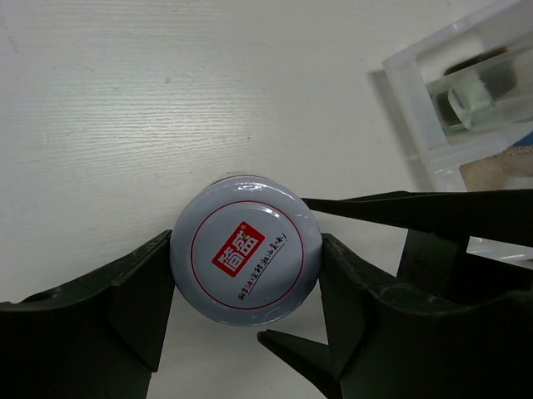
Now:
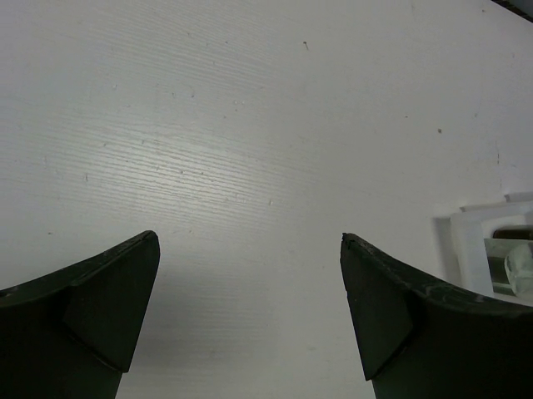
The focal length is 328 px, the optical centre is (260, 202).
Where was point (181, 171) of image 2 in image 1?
[51, 66]
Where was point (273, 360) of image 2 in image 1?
hidden
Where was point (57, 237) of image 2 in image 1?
out of view
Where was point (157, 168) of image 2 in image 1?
[21, 68]
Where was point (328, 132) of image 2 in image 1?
out of view
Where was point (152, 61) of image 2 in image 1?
out of view
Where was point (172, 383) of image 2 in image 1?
hidden
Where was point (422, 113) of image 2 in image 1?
out of view
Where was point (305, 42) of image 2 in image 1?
out of view
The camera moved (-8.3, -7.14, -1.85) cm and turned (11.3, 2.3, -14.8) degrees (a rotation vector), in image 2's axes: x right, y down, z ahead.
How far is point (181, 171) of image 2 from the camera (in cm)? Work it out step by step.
In image 1: (51, 66)
Lens distortion: small
With the camera's turn undone = (51, 66) rotated by (-11.3, -2.3, 14.8) degrees = (80, 87)
Shift in x = 80 - 181 = -101 px
Pixels from centre = 80 - 260 = -180 px
Depth = (focal length * move right - pixels from centre * move ahead) / shift = (328 * (-8.3) - (-180) * (-1.85)) / (-101) = (-2722.4 - 333) / (-101) = -3055.4 / (-101) = 30.3 cm
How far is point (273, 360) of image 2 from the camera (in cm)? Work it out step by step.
In image 1: hidden, so can't triangulate
Depth: about 31.6 cm
